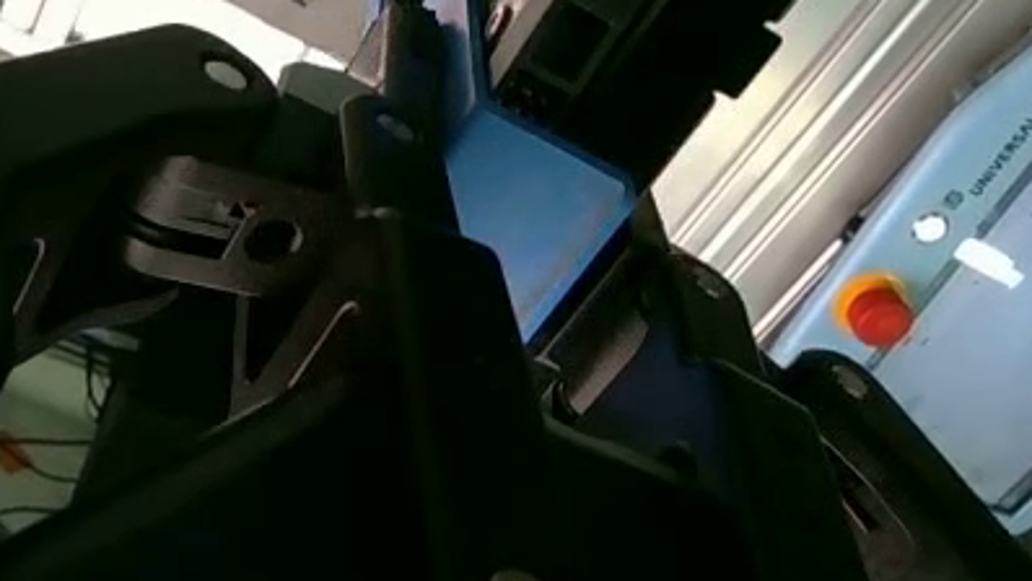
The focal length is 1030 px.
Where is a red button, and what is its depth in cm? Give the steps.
Position in the image: (880, 315)
Edges: (854, 336), (904, 299)
Span in pixels = sqrt((904 - 854)^2 + (336 - 299)^2) = 62 px
Physical span ≈ 3.0 cm
Depth = focal length * physical span / span in pixels = 1030 * 3.0 / 62 = 49.8 cm
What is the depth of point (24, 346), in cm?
9.3
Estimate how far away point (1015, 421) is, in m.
0.57
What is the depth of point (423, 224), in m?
0.10
